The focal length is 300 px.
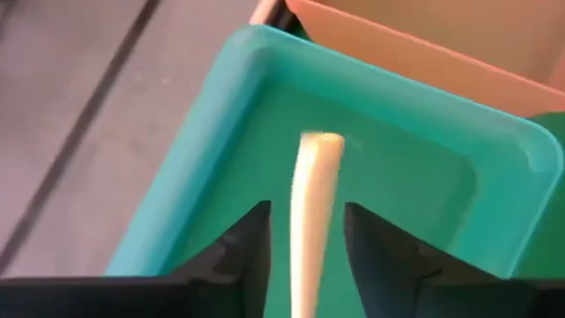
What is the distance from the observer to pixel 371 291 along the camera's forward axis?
8.1 centimetres

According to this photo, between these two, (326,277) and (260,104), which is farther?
(260,104)

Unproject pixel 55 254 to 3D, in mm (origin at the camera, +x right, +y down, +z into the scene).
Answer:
(-976, 412, 1284)

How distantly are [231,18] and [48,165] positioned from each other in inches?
42.19

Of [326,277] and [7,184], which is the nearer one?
[326,277]

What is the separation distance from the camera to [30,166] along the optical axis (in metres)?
1.403

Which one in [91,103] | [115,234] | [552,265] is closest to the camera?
[552,265]

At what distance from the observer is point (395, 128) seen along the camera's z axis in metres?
0.207

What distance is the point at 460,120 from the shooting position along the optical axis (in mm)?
164

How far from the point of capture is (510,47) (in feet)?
0.664

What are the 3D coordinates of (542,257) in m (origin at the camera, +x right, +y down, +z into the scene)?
(0.157, 0.059, 0.182)

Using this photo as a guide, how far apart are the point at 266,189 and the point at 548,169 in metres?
0.160

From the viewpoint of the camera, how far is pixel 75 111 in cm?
139.4

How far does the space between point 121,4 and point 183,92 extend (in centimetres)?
59.5

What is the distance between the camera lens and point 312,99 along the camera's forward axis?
223mm

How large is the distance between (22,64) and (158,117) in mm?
879

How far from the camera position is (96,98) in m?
1.377
